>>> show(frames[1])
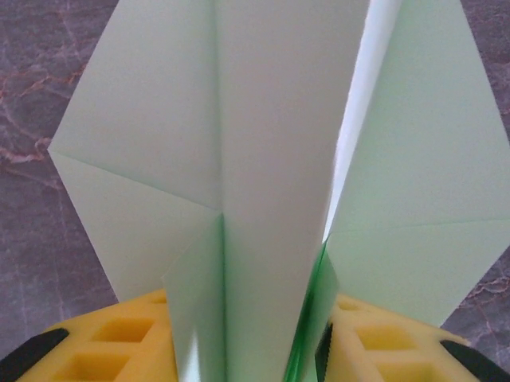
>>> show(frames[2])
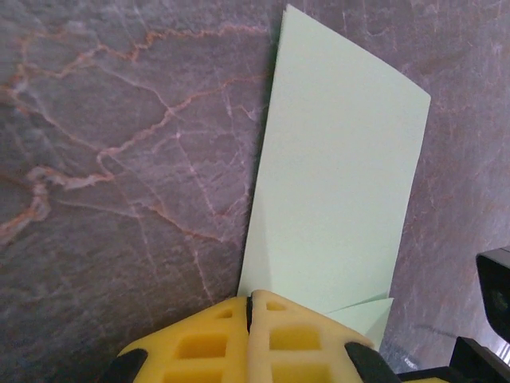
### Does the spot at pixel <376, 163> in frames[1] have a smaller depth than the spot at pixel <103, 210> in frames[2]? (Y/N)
N

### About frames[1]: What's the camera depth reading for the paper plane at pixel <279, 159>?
3.8 inches

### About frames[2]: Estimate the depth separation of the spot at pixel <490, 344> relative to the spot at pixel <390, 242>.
8.3 inches

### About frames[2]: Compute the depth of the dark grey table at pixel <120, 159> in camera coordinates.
2.6 inches

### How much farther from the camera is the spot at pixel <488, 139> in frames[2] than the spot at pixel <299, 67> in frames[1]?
6.1 inches

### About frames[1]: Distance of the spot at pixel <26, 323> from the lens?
3.5 inches

